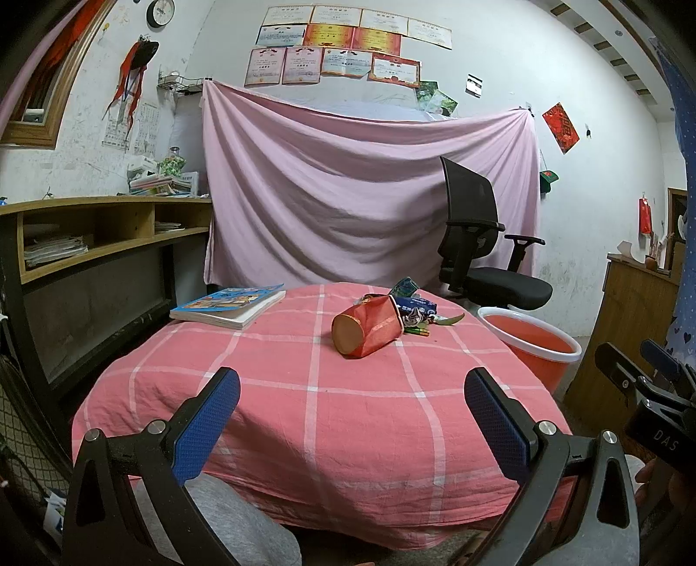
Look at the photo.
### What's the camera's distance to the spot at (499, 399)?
0.078 m.

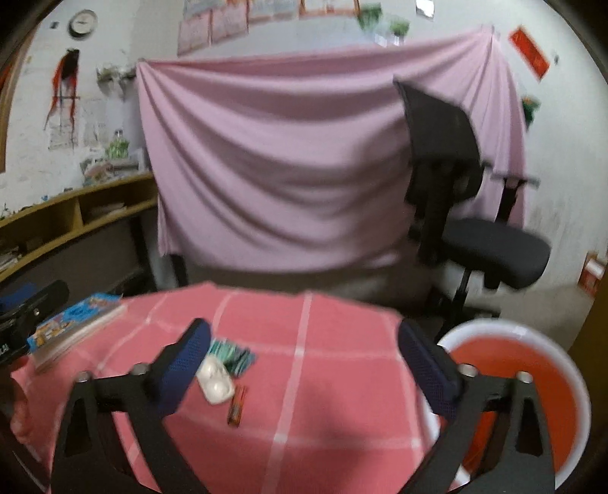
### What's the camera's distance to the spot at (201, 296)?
0.298 m.

